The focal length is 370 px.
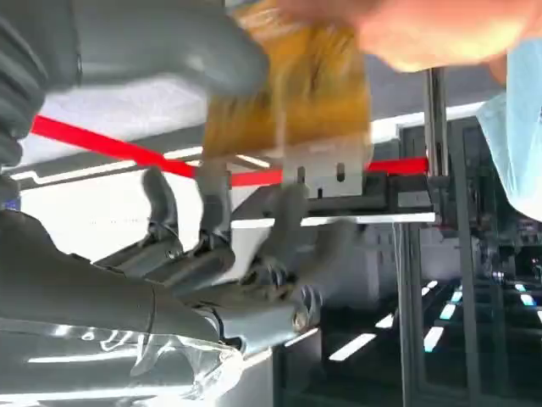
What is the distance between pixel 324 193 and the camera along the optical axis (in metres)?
0.910

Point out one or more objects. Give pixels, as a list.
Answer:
- card [288, 94]

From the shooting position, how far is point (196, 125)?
3.269 meters

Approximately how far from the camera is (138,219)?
3.154m

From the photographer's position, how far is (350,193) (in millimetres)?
889

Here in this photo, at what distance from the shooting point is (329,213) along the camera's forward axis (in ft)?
2.898

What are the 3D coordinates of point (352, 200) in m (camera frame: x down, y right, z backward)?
(-0.007, 0.195, -0.880)

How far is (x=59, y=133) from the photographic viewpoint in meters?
0.842

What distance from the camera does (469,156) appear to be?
10.892 ft

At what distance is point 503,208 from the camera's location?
315.0 cm
